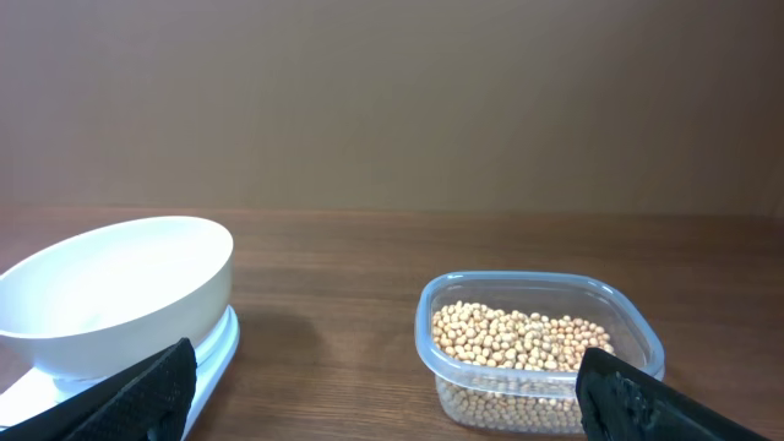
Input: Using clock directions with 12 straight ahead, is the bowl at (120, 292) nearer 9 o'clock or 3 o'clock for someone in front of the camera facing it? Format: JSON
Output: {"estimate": "3 o'clock"}
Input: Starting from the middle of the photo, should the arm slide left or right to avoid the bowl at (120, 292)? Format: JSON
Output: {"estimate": "right"}
